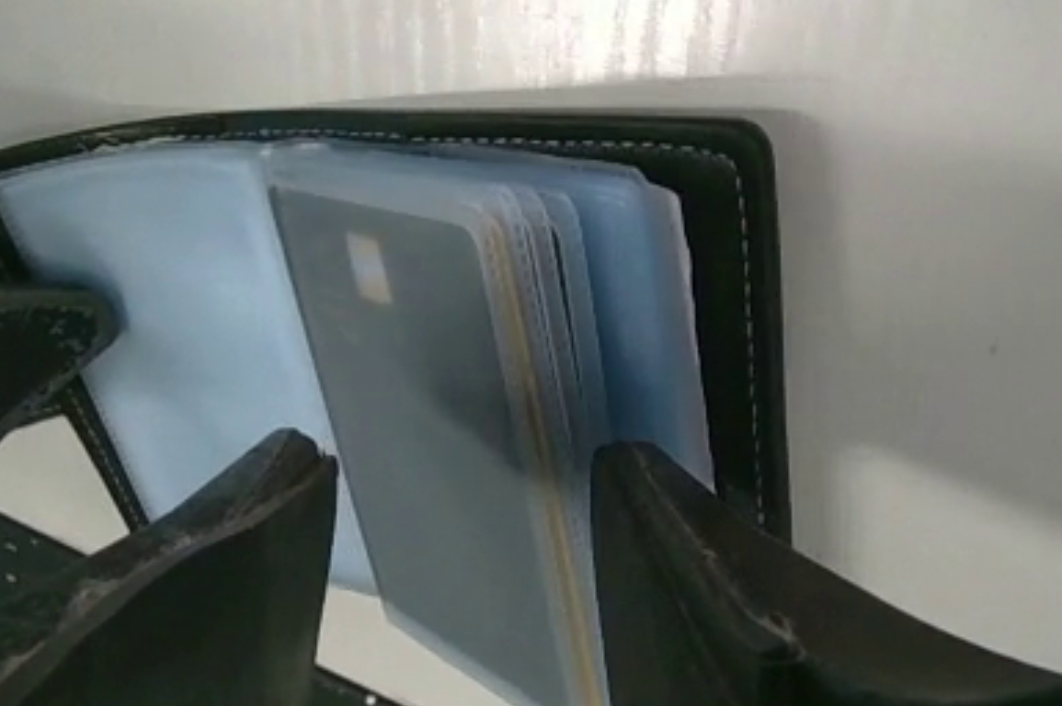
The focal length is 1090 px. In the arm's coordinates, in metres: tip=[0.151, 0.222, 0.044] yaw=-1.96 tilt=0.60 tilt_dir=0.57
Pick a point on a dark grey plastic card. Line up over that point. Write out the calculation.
Dark grey plastic card: pixel (417, 404)
Spot straight below the gripper: (487, 421)
Error right in the image ≈ -0.015 m
Error up in the image ≈ -0.005 m
Image right, in the arm's axes = (cos(yaw), sin(yaw)) = (cos(-1.96), sin(-1.96)) = (-0.379, -0.925)
Image up, in the arm's axes = (-sin(yaw), cos(yaw)) = (0.925, -0.379)
Move = error right × image right + error up × image up = -0.015 × (-0.379, -0.925) + (-0.005) × (0.925, -0.379) = (0.001, 0.016) m
Goal = tip + move = (0.151, 0.222) + (0.001, 0.016) = (0.152, 0.238) m
Length of the move = √(0.001² + 0.016²) = 0.016 m
Lined up to begin with (within 0.02 m)? 0.016 < 0.02, so yes
